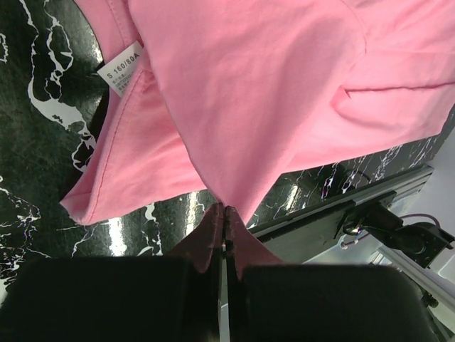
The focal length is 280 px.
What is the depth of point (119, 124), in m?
0.176
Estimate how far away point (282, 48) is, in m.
0.195
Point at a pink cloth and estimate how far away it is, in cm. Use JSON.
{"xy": [261, 89], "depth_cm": 19.2}
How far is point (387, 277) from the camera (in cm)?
3.2
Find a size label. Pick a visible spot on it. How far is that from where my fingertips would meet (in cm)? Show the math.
Where the fingertips would meet: at (225, 209), depth: about 14.9 cm
Size label: at (117, 71), depth: about 16.6 cm
Ahead = object depth - fingertip depth = 16.6 - 14.9 = 1.7 cm
Right of the fingertips: about -6.5 cm
Down from the fingertips: about -8.1 cm
Straight-line distance = sqrt(ahead^2 + right^2 + down^2) = sqrt(1.7^2 + (-6.5)^2 + (-8.1)^2) = 10.5 cm
